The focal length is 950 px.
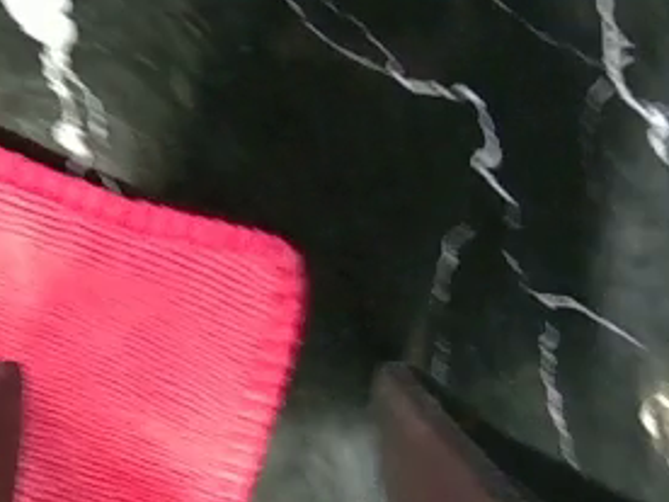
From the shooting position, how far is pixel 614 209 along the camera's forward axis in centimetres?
14.6

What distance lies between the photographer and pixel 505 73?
0.462ft

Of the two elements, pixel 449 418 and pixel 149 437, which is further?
pixel 149 437

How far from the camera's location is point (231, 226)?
0.483 ft

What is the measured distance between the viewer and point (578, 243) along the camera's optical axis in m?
0.148

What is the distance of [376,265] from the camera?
5.88 inches

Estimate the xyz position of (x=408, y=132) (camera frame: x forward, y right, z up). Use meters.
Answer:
(0.143, 0.011, 0.018)

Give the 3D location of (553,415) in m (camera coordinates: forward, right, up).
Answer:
(0.156, 0.034, -0.026)

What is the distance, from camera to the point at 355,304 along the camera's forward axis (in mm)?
151

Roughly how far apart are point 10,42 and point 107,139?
21mm

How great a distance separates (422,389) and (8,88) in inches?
3.02

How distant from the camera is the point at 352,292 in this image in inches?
5.93

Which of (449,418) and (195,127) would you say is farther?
(195,127)

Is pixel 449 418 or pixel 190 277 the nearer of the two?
pixel 449 418

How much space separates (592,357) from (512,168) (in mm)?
33

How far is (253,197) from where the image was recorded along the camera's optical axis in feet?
0.481

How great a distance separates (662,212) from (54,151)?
9.2 centimetres

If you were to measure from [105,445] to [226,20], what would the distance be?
0.068 meters

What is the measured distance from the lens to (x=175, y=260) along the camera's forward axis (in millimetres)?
143

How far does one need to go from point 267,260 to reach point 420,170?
27 millimetres

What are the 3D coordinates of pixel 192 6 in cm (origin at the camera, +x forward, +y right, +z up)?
(13.8, -2.1, 3.6)
